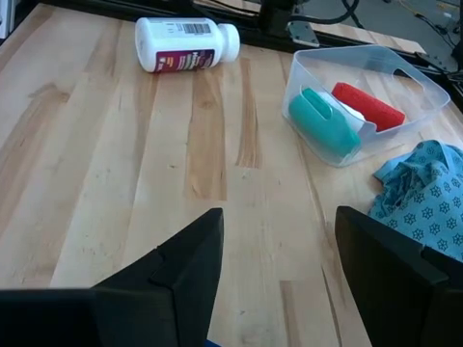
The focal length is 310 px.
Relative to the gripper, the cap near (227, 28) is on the left.
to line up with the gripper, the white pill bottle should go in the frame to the right.
